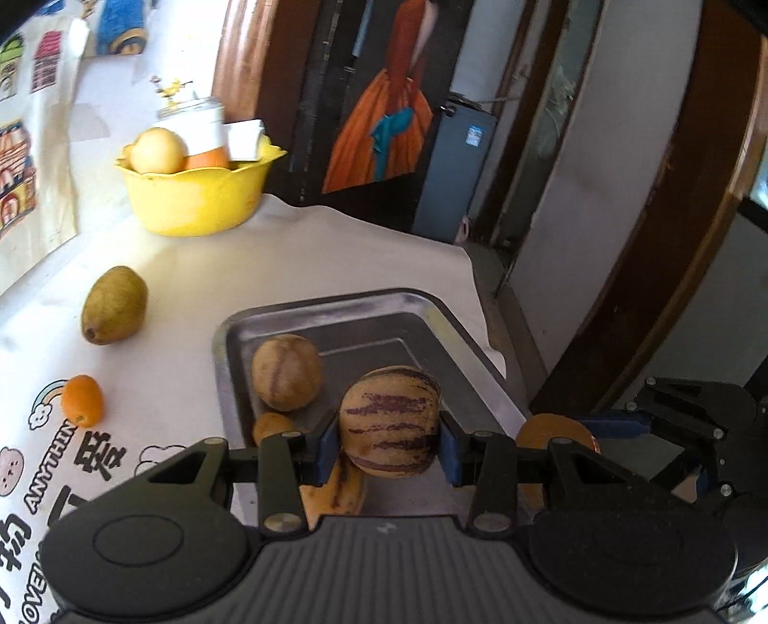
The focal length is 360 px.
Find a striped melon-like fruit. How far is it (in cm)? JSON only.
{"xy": [390, 421], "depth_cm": 12.9}
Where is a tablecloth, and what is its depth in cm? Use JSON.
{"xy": [336, 250], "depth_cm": 41.7}
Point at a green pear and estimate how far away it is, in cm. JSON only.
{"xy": [114, 305], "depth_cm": 20.5}
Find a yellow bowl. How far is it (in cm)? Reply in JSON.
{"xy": [197, 192], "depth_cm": 30.6}
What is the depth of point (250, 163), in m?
0.398
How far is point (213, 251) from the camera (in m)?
0.357
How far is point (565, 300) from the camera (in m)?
1.115
